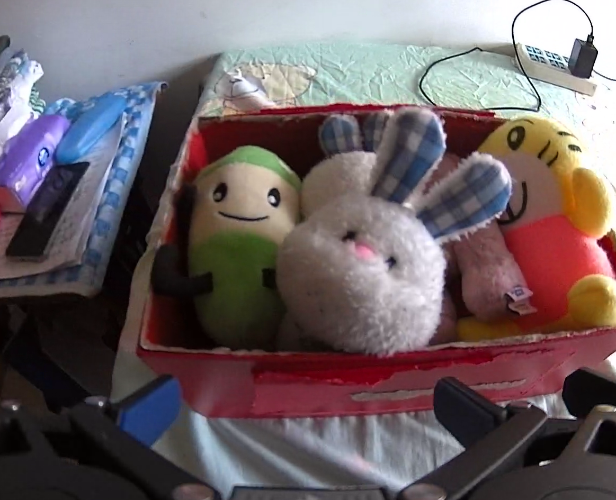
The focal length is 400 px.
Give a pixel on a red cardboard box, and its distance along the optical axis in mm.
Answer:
(351, 381), 185 mm

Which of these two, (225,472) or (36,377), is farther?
(36,377)

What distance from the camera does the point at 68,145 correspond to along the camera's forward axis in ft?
1.539

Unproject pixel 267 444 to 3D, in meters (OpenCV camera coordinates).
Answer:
(-0.029, 0.138, 0.255)

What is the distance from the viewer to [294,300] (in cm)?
17.0

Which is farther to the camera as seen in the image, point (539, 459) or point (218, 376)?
point (218, 376)

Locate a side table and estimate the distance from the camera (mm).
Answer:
[70,281], 366 mm

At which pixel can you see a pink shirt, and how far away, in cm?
(547, 217), 21.5 cm

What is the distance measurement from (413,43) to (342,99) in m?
0.253

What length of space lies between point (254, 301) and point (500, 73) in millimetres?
608

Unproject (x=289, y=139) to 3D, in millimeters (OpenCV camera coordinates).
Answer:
(-14, -83, 290)

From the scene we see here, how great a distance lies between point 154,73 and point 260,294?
0.642 m

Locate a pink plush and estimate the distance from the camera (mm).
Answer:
[489, 270], 205 mm

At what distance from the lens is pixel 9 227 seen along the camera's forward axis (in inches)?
16.43

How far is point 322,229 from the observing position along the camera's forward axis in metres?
0.176

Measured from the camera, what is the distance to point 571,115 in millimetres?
506

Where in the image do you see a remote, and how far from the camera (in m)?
(43, 211), 0.419 m

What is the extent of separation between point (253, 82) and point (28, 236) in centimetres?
37.7

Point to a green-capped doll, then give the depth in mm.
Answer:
(239,243), 210 mm

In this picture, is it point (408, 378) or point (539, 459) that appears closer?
point (539, 459)

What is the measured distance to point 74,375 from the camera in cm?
75.2

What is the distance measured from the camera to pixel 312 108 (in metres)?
0.280

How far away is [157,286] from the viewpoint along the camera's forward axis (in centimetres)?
18.6
